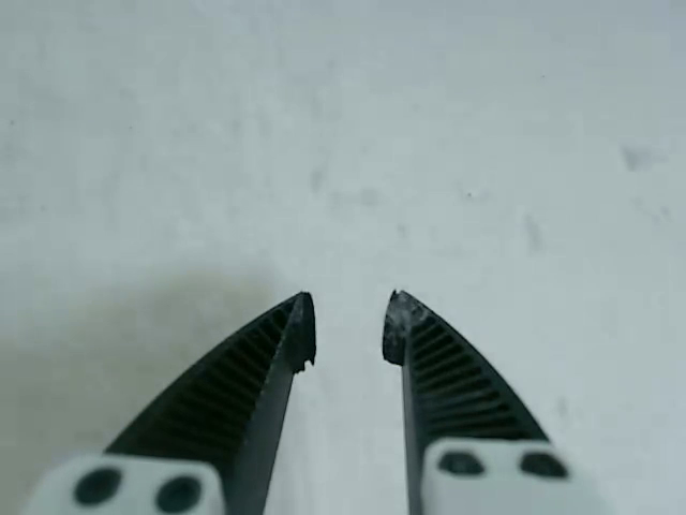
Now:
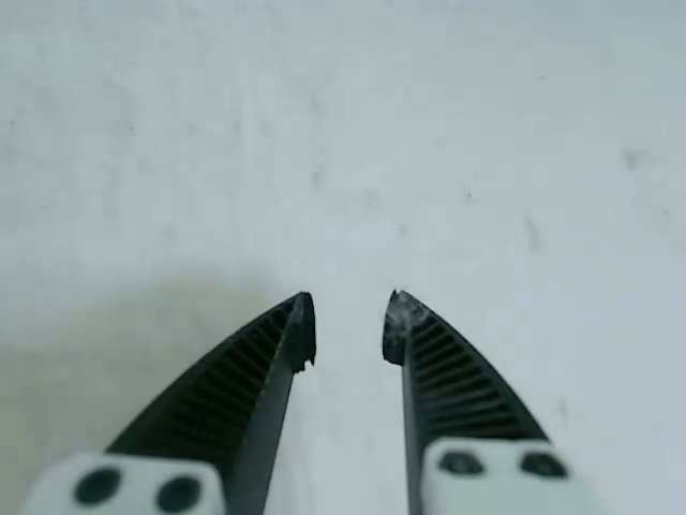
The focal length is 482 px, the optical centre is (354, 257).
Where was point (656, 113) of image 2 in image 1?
[654, 113]
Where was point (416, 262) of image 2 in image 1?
[416, 261]
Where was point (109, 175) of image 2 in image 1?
[110, 174]
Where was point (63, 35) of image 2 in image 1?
[64, 35]
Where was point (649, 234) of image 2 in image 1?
[647, 234]
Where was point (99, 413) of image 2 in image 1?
[99, 412]
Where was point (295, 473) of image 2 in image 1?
[295, 473]
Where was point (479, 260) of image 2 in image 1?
[479, 259]
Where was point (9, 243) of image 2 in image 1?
[9, 242]
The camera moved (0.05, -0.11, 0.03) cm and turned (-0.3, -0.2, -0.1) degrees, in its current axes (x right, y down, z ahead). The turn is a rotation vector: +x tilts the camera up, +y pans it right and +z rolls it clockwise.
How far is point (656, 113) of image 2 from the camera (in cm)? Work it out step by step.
Match in image 1: (654, 113)
Lens distortion: small
With the camera's turn undone = (654, 113) rotated by (0.3, 0.2, 0.1) degrees = (657, 110)
Disparity in y = 110 - 113 = -3 px, too small to triangulate
Depth ≈ 26.2 cm
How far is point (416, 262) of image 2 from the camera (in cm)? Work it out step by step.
Match in image 1: (416, 261)
Lens distortion: small
With the camera's turn undone = (416, 261) rotated by (0.3, 0.2, 0.1) degrees = (418, 259)
Disparity in y = 259 - 262 = -3 px, too small to triangulate
Depth ≈ 19.4 cm
